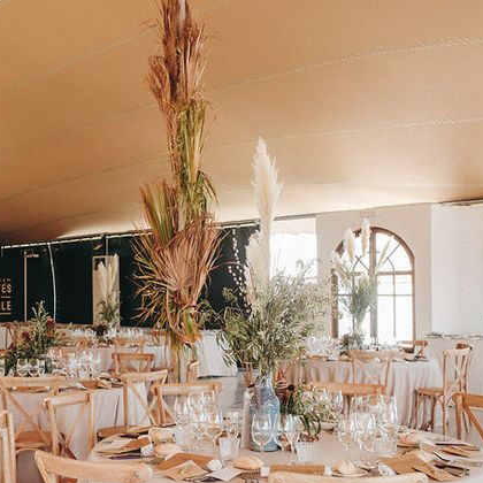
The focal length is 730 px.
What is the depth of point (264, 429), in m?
3.58
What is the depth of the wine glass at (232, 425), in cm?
363.4
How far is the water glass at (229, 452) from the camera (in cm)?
337.7
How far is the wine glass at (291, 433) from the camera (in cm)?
349.8
